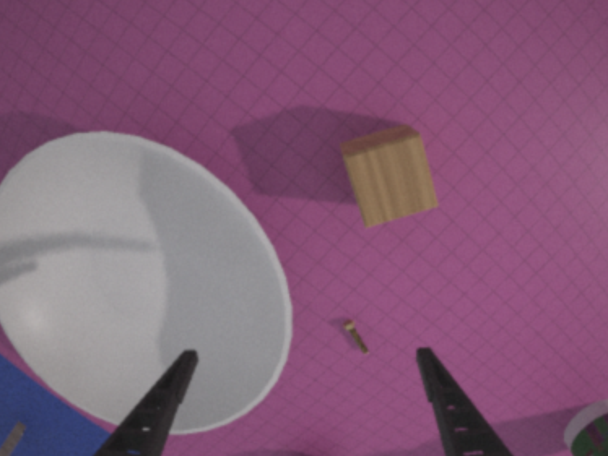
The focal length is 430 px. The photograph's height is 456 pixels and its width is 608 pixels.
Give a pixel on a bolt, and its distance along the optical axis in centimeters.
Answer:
[355, 335], 24.6 centimeters

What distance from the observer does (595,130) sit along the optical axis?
200 millimetres

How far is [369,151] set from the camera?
17.8 centimetres

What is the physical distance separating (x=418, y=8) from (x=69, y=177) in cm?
19.3

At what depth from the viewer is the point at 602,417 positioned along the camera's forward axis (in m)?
0.255

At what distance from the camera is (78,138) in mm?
169

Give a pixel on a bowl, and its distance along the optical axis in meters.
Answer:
(135,279), 0.240 meters

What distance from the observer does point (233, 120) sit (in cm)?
21.0

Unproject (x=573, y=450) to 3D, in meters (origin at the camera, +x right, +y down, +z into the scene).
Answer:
(0.212, 0.176, 0.265)

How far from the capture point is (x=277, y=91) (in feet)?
0.669

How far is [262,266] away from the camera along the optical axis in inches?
8.15

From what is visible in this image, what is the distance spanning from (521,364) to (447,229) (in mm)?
118

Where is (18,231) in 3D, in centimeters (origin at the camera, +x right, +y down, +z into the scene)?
(-15.8, 0.0, 20.5)

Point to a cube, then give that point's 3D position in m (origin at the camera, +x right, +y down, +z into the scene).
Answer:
(389, 174), at (0.036, -0.023, 0.181)

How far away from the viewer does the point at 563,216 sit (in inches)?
8.63
